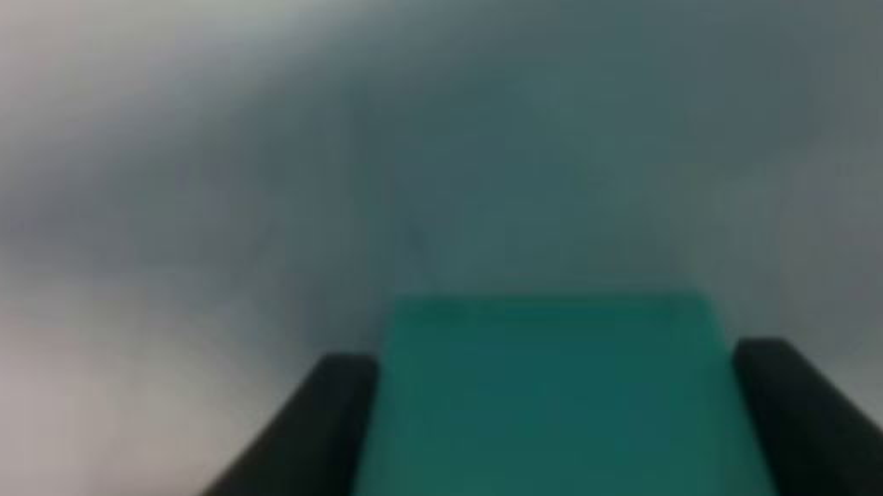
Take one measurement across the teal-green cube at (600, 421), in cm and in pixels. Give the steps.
True span ~ 4.2 cm
Edges: (371, 421), (749, 421)
Span in the image = 749 - 371 = 378 px
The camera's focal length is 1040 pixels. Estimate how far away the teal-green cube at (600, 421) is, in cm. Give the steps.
Depth = focal length * true span / span in the image = 1040 * 4.2 / 378 = 11.6 cm
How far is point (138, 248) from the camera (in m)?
0.124
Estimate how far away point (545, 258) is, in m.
0.127
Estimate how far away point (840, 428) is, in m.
0.108
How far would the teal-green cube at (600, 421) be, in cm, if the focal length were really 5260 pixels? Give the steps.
Depth = focal length * true span / span in the image = 5260 * 4.2 / 378 = 58.4 cm
